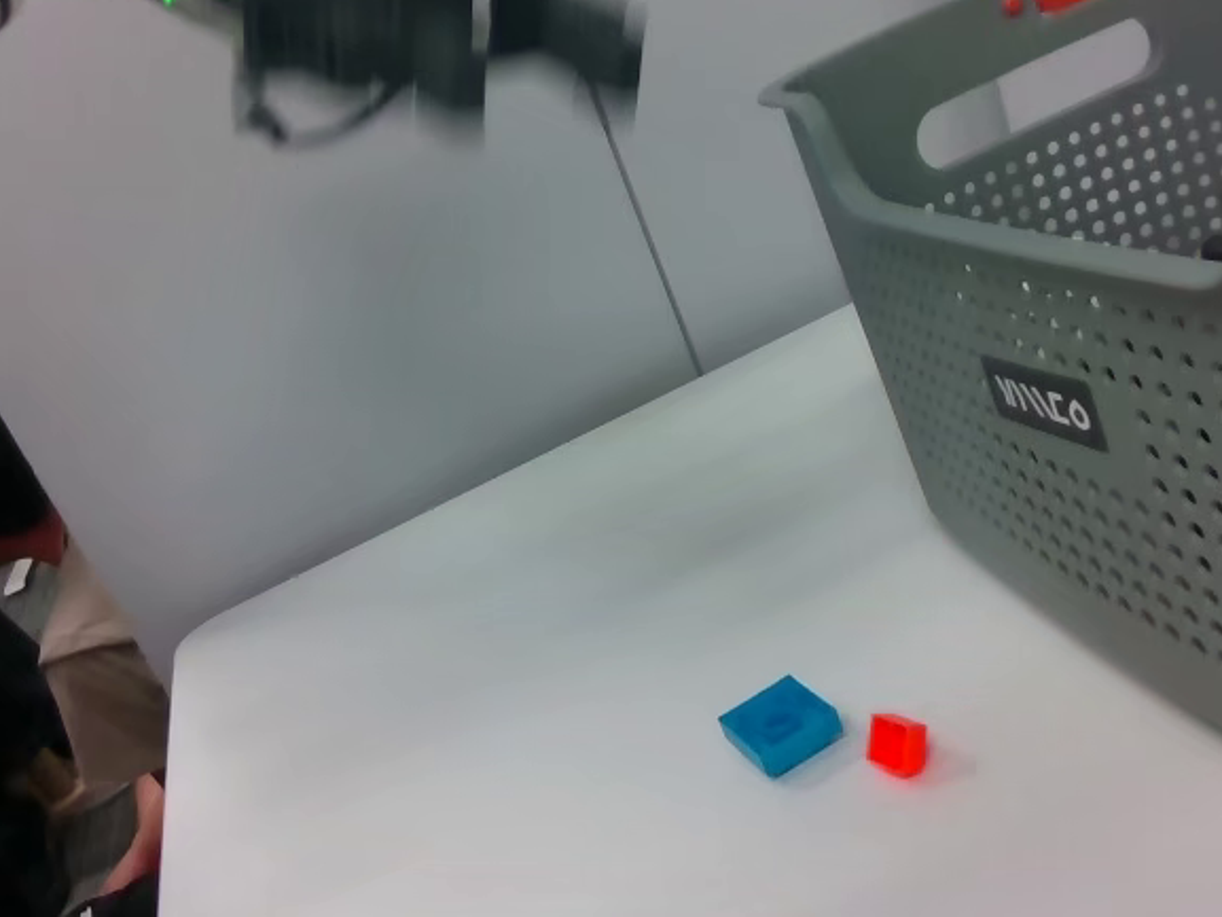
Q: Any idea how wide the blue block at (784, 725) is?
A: 3.3 centimeters
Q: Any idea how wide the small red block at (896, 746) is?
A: 2.0 centimeters
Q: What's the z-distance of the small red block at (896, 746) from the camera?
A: 41.9 centimeters
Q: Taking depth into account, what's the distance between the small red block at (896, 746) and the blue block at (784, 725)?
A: 4.4 centimeters
